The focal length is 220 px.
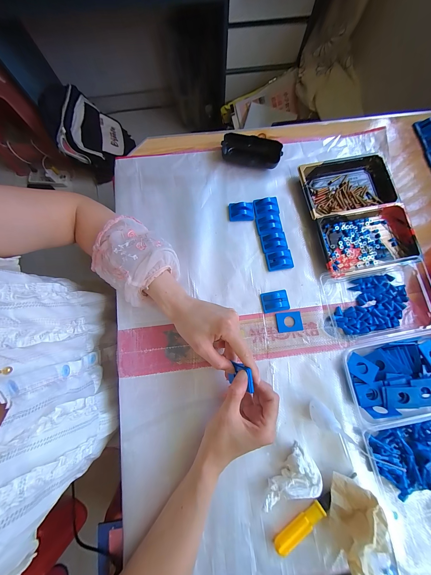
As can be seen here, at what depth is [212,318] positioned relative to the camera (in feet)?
0.952

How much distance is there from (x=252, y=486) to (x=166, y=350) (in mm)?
231

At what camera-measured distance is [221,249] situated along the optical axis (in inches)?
15.34

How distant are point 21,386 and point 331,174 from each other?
57.4cm

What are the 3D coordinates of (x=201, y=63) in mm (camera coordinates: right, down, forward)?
(-74, -1197, 1174)

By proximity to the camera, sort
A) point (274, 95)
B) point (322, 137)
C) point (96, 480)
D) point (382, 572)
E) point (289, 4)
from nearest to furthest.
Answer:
point (382, 572)
point (322, 137)
point (289, 4)
point (274, 95)
point (96, 480)

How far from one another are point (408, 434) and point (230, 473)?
0.274 m

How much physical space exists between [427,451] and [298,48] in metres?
1.335

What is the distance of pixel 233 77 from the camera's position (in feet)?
3.217

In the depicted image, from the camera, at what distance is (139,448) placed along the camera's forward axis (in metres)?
0.331

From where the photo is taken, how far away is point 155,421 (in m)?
0.338

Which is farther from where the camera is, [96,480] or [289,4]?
[96,480]

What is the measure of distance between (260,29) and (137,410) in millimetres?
1297

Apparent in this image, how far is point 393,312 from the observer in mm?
365

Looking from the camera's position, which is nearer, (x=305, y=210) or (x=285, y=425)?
(x=285, y=425)

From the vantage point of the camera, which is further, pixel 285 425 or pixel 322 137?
pixel 322 137

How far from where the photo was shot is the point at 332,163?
419 millimetres

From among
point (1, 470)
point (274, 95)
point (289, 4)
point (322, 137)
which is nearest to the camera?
point (1, 470)

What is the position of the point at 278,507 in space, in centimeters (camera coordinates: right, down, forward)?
(8.9, 31.0, 31.0)

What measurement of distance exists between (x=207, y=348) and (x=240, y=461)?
0.628 ft

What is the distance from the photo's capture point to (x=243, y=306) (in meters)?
0.372

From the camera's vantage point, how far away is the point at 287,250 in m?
0.388

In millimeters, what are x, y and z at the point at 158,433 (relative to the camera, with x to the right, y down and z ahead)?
(-86, 222, 334)
